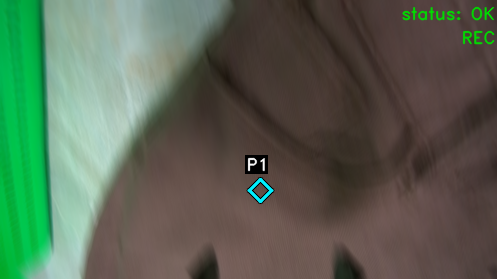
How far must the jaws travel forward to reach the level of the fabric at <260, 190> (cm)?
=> 4.2cm
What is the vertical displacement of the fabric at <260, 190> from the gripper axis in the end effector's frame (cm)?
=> Up 0.8cm
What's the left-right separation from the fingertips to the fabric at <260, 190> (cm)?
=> Left 0.8cm
